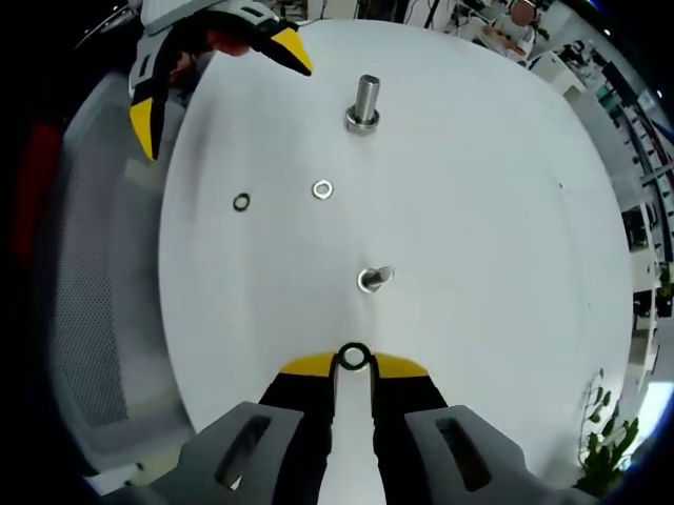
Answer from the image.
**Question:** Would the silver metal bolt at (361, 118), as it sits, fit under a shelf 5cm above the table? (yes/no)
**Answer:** no

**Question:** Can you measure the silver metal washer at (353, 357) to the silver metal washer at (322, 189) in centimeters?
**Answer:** The segment joining the silver metal washer at (353, 357) and the silver metal washer at (322, 189) has a length of 14.6cm.

